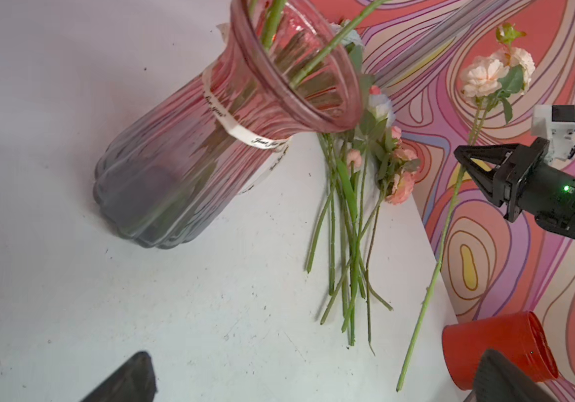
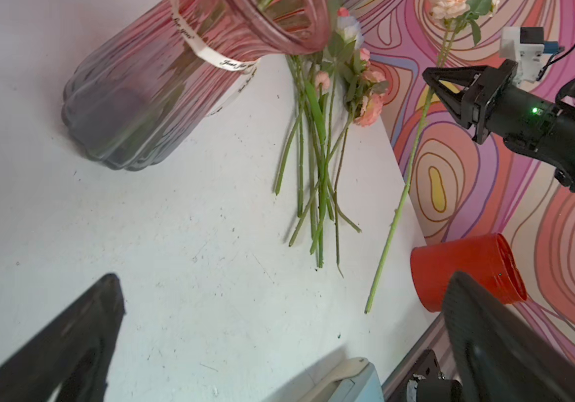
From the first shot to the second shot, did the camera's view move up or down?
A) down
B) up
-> A
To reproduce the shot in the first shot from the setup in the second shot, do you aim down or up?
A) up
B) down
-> A
